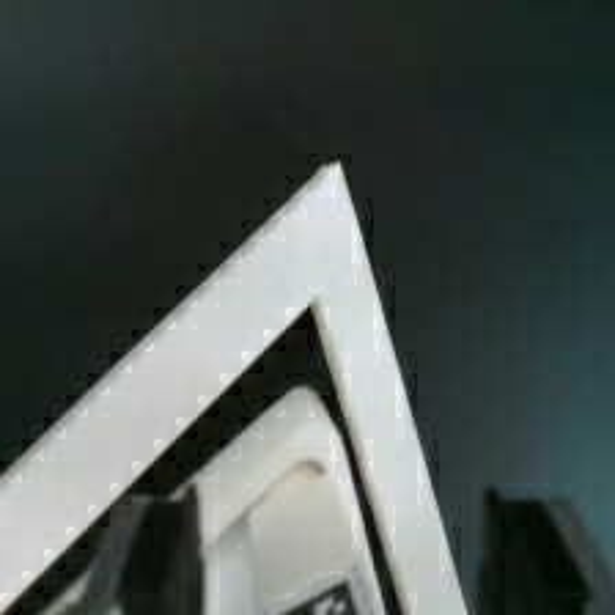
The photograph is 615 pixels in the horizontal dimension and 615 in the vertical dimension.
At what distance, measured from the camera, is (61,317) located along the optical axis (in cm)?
16.6

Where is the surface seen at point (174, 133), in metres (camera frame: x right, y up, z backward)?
(-0.054, 0.037, -0.170)

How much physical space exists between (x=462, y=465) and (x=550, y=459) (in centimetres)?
4.8

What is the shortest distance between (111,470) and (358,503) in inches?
3.50

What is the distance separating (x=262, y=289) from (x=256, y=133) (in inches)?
1.71

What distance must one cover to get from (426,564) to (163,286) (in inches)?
4.82

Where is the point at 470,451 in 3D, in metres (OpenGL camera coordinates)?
(0.076, -0.040, -0.207)

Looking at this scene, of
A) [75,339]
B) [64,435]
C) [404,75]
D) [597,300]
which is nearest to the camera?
[64,435]

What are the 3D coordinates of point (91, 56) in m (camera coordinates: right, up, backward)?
(-0.082, 0.052, -0.162)

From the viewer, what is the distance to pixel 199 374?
0.495 feet

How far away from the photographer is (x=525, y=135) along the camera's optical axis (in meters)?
0.202

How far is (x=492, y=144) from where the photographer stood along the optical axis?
0.653 feet

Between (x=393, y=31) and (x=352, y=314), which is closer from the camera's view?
(x=352, y=314)

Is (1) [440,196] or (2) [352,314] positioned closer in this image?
(2) [352,314]

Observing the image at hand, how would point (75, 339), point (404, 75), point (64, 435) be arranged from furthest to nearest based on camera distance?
point (404, 75) > point (75, 339) > point (64, 435)

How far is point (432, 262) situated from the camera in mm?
197

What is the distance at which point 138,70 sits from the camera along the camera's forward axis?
0.545 feet

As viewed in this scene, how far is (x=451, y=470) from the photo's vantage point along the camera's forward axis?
0.675 feet

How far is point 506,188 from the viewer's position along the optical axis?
0.663 ft

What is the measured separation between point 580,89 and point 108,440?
0.221m

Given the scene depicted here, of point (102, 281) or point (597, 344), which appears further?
point (597, 344)

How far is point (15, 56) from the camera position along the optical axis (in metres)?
0.157

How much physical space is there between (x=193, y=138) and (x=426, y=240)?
104 millimetres
